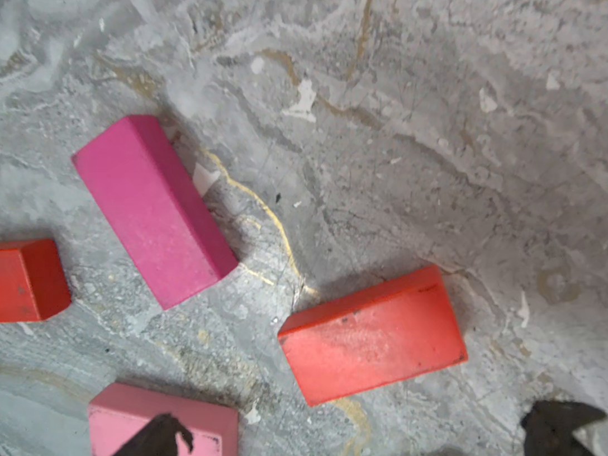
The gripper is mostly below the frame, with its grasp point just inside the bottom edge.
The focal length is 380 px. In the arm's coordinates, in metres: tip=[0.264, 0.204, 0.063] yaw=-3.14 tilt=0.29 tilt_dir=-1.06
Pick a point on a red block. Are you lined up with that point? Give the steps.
Red block: pixel (376, 337)
Spot straight below the gripper: (371, 359)
Offset right in the picture ≈ 0.002 m
Offset up in the picture ≈ 0.008 m
Picture right, in the arm's axes = (cos(yaw), sin(yaw)) = (cos(-3.14), sin(-3.14)) = (-1.000, -0.002)
Picture up, in the arm's axes = (-sin(yaw), cos(yaw)) = (0.002, -1.000)
Move = offset right × picture right + offset up × picture up = 0.002 × (-1.000, -0.002) + 0.008 × (0.002, -1.000) = (-0.002, -0.008) m
Goal = tip + move = (0.264, 0.204) + (-0.002, -0.008) = (0.262, 0.196) m
Distance to move = √((-0.002)² + (-0.008)²) = 0.008 m
Lined up (within 0.02 m)? 0.008 < 0.02, so yes
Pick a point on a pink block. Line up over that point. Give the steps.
Pink block: pixel (134, 175)
Spot straight below the gripper: (371, 359)
Offset right in the picture ≈ -0.079 m
Offset up in the picture ≈ 0.058 m
Picture right, in the arm's axes = (cos(yaw), sin(yaw)) = (cos(-3.14), sin(-3.14)) = (-1.000, -0.002)
Picture up, in the arm's axes = (-sin(yaw), cos(yaw)) = (0.002, -1.000)
Move = offset right × picture right + offset up × picture up = -0.079 × (-1.000, -0.002) + 0.058 × (0.002, -1.000) = (0.079, -0.058) m
Goal = tip + move = (0.264, 0.204) + (0.079, -0.058) = (0.343, 0.146) m
Distance to move = √(0.079² + (-0.058)²) = 0.098 m
Lined up before moving (within 0.02 m)? 0.098 ≥ 0.02, so no
